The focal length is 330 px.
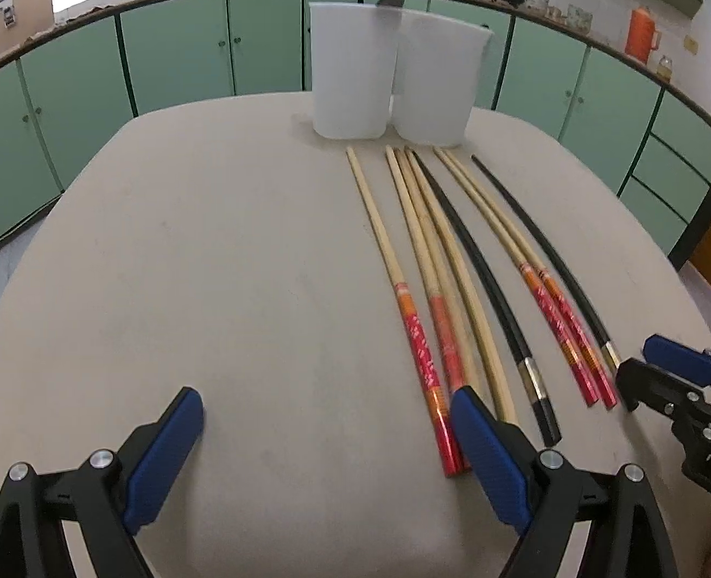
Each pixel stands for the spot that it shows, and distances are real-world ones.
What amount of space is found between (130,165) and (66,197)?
0.067m

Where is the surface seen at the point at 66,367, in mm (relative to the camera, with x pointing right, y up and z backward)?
(-135, -36, -109)

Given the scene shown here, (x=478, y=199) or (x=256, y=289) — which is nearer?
(x=256, y=289)

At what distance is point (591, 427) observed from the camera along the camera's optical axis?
11.5 centimetres

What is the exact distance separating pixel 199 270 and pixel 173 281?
14 mm

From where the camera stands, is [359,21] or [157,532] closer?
[157,532]

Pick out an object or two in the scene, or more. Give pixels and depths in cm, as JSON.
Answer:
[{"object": "beige table", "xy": [216, 272], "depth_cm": 15.5}]

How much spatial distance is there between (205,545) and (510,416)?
4.69 inches

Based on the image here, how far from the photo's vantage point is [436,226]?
7.66 inches

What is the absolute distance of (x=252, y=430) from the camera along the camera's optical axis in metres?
0.107

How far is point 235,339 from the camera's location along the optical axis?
0.132 metres

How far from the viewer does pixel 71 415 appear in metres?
0.096

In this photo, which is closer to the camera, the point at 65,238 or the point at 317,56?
the point at 65,238

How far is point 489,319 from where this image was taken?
0.495ft

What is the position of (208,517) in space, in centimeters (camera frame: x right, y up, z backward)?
(-4.7, -7.6, -8.4)

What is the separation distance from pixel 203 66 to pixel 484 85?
4.301 ft

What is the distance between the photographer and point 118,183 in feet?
0.693

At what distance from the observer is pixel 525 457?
0.238 feet
